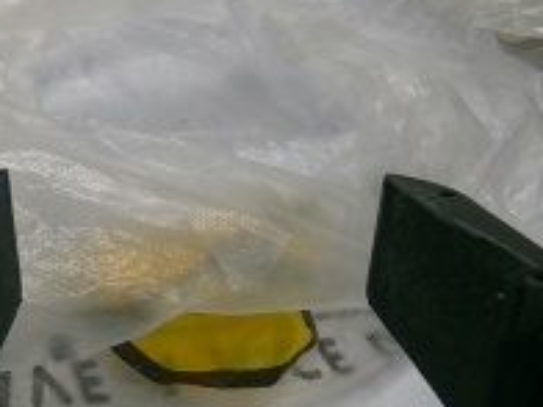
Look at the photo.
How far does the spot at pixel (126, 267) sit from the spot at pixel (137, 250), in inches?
0.2in.
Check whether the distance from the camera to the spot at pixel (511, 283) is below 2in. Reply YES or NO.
NO.
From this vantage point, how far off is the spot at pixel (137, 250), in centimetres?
14.1cm.
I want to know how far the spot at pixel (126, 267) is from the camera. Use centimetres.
13.9cm.
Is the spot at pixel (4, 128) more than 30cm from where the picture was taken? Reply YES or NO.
NO.
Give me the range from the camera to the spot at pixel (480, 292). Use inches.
3.4in.
